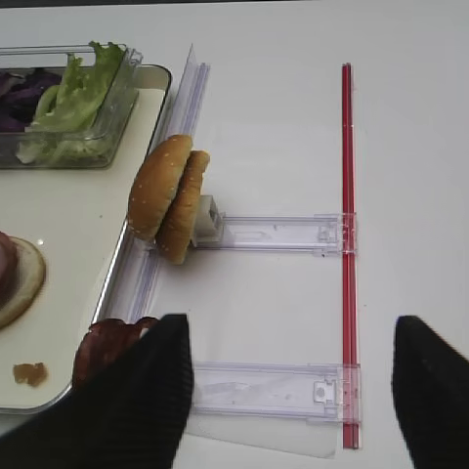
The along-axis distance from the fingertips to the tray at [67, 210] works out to 30.9 cm.
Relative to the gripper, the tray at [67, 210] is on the left.
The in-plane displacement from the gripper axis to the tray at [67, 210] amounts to 20.1 cm to the left and 7.8 cm down.
